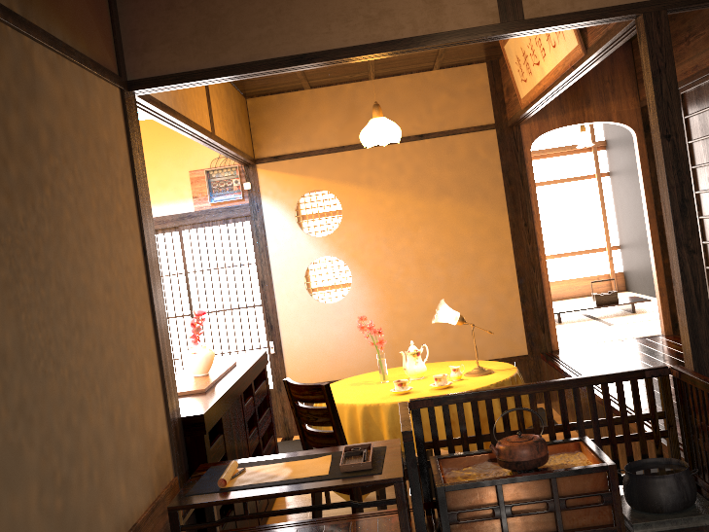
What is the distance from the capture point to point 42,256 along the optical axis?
8.51 ft

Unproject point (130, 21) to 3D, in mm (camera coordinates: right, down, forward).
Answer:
(-987, -1077, 3753)

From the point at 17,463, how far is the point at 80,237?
924 mm

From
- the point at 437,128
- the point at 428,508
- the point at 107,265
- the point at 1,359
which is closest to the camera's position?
the point at 1,359

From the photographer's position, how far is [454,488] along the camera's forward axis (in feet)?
10.2

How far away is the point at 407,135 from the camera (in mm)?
7598

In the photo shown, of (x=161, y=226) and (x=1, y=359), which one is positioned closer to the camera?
(x=1, y=359)

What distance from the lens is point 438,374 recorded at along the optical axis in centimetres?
528

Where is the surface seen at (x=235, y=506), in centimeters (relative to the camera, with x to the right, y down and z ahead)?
(-60, 122, 440)

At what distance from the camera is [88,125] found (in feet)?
10.5

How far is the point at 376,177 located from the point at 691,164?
2575mm

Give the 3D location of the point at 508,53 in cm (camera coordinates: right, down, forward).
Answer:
(117, -162, 653)

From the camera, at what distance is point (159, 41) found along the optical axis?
375cm

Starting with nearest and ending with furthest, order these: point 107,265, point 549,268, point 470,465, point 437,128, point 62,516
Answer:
point 62,516 < point 107,265 < point 470,465 < point 437,128 < point 549,268

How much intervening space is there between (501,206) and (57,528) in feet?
18.7

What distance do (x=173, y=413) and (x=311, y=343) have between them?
392 cm

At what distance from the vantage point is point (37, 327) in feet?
8.17

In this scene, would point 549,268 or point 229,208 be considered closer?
point 229,208

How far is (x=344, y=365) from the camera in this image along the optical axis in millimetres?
7683

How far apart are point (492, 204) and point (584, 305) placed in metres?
2.69

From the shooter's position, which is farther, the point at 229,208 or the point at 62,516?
the point at 229,208

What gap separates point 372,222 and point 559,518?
187 inches

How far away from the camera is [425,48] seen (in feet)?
12.3
